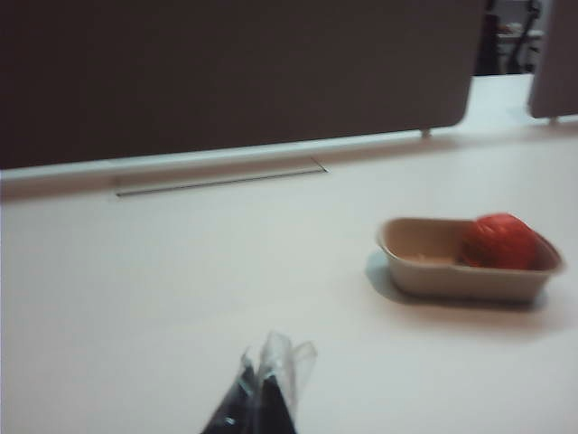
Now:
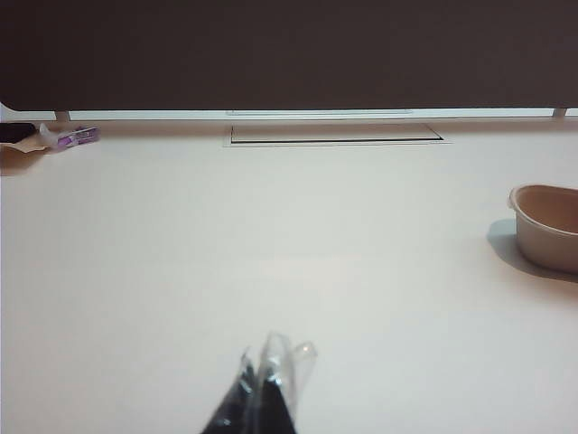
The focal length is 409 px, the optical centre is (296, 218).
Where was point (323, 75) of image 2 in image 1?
[208, 118]
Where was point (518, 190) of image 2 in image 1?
[384, 226]
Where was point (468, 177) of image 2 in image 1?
[349, 209]
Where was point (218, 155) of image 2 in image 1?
[104, 213]
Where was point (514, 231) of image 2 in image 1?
[387, 263]
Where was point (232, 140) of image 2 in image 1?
[121, 192]
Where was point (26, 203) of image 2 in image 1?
out of view
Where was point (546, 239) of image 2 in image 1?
[408, 272]
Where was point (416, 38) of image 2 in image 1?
[292, 79]
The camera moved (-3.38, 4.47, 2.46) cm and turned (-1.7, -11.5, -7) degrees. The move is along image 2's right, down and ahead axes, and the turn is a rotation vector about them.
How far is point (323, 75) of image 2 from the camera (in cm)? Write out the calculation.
In image 1: (208, 118)
Lens distortion: small
Without the rotation = (208, 118) rotated by (1.7, 11.5, 7) degrees = (304, 102)
Parallax in y = 102 - 75 = 27 px
Pixels from centre = 102 - 218 = -116 px
Depth = (focal length * move down - pixels from centre * move ahead) / parallax = (409 * 4.47 - (-116) * 2.46) / 27 = (1828.23 - (-285.36)) / 27 = 2113.59 / 27 = 78.3 cm
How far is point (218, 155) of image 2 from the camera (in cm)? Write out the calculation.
In image 1: (104, 213)
Lens distortion: small
Without the rotation = (104, 213) rotated by (1.7, 11.5, 7) degrees = (199, 185)
Parallax in y = 185 - 155 = 30 px
Pixels from centre = 185 - 218 = -33 px
Depth = (focal length * move down - pixels from centre * move ahead) / parallax = (409 * 4.47 - (-33) * 2.46) / 30 = (1828.23 - (-81.18)) / 30 = 1909.41 / 30 = 63.6 cm
